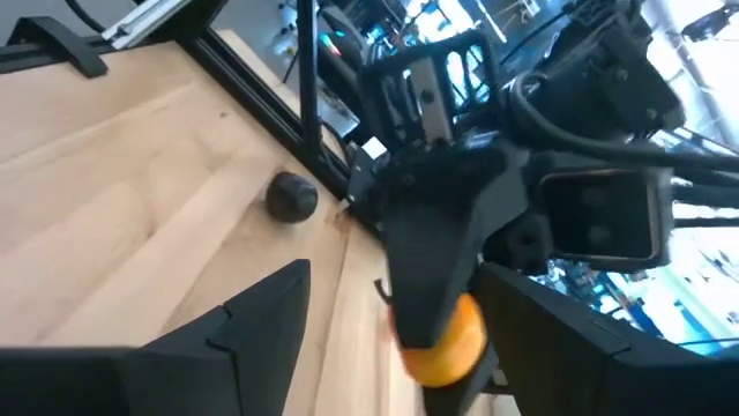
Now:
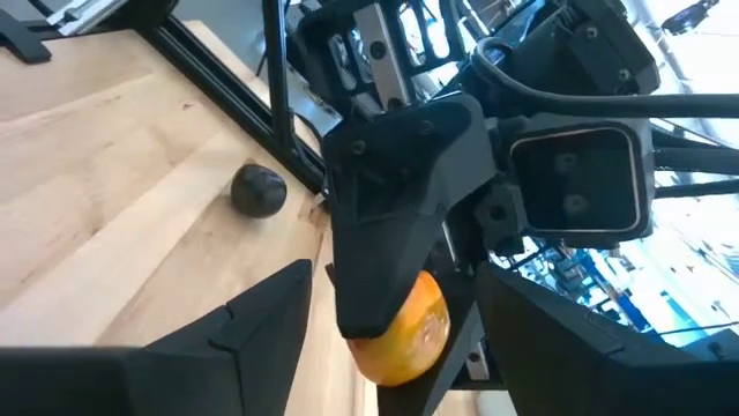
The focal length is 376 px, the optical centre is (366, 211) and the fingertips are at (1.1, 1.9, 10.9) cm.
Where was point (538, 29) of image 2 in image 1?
[570, 62]
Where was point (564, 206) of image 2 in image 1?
[588, 235]
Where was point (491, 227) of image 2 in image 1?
[520, 251]
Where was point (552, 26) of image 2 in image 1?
[584, 65]
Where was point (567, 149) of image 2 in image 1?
[593, 184]
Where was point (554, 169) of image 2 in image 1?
[581, 200]
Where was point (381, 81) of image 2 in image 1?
[429, 123]
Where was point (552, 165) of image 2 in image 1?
[579, 197]
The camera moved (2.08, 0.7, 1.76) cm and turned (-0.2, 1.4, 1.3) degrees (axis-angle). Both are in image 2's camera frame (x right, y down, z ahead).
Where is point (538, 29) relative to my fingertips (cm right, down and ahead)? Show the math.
In image 1: (570, 62)
Lens distortion: small
Corrected for the turn = (570, 62) rotated by (0.2, -1.4, -1.3) degrees = (555, 58)
Parallax in y = 58 − 29 = 29 px
Pixels from centre = 58 − 211 = -153 px
Depth = (focal length × move down − pixels from centre × move ahead) / parallax = (376 × 0.7 − (-153) × 1.76) / 29 = (263.2 − (-269.28)) / 29 = 532.48 / 29 = 18.4 cm
Right of the camera = (x − centre x) × depth / focal length = (538 − 366) × 18.4 / 376 = 8.4 cm
Down from the camera = (y − centre y) × depth / focal length = (29 − 211) × 18.4 / 376 = -8.9 cm
Offset = (right, down, depth) − fingertips = (8.4, -8.9, 18.4) − (1.1, 1.9, 10.9) = (7.3, -10.8, 7.5) cm
Would the fingertips close on that exact spot? no
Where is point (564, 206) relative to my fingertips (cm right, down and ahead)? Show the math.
In image 1: (588, 235)
Lens distortion: too large to triangulate
Estimated depth ≈ 15.1 cm
Right of the camera = (x − centre x) × depth / focal length = (564 − 366) × 15.1 / 376 = 8.0 cm
Down from the camera = (y − centre y) × depth / focal length = (206 − 211) × 15.1 / 376 = -0.2 cm
Offset = (right, down, depth) − fingertips = (8.0, -0.2, 15.1) − (1.1, 1.9, 10.9) = (6.9, -2.1, 4.2) cm
Would the fingertips close on that exact spot? no
